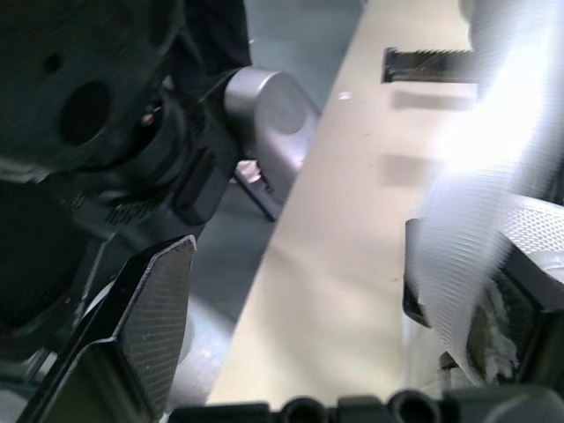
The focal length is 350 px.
The estimated depth of the spot at pixel <213, 123> from the camera is 294 mm.
The estimated depth of the spot at pixel <416, 137> from the camera is 182 mm.
The estimated depth of the spot at pixel <350, 69> from the camera is 199 mm.
The estimated depth of the spot at pixel <278, 134> from the camera is 337 mm.
The estimated depth of the spot at pixel <122, 214> from the camera is 238 mm.
